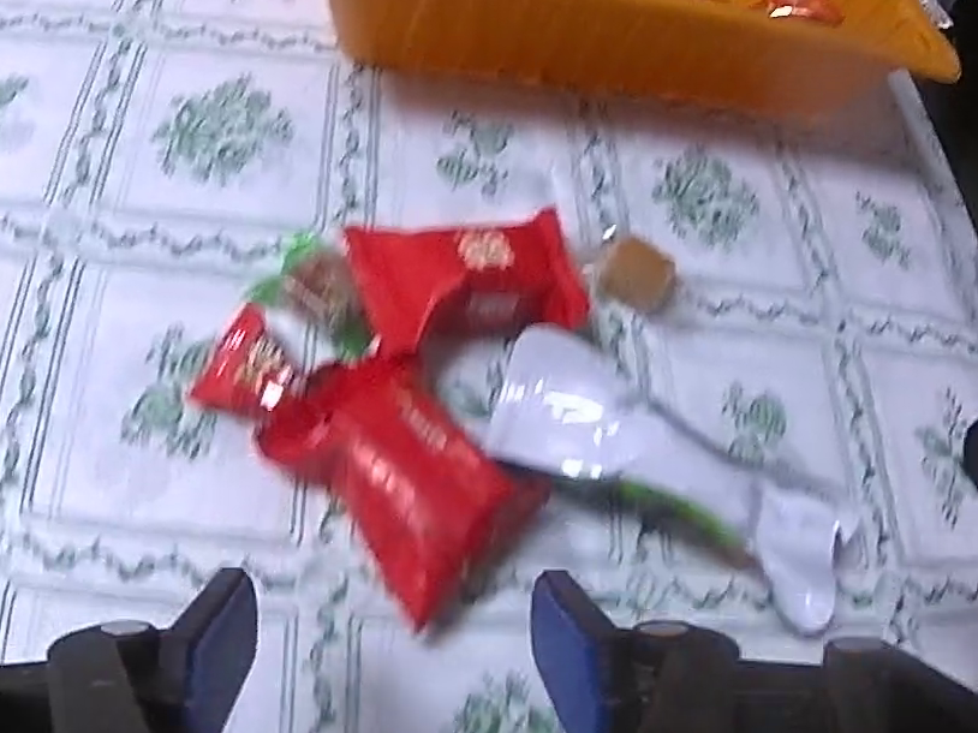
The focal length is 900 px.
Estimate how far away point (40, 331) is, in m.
0.247
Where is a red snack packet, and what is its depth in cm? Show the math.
Location: (482, 280)
Endpoints: (359, 294), (572, 262)
Size in the image = sqrt((572 - 359)^2 + (294 - 262)^2) = 215 px
Real size: about 6.4 cm
Distance from the camera = focal length * real size / size in the image = 900 * 6.4 / 215 = 26.8 cm
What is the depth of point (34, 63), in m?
0.298
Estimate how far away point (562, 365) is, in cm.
25.2
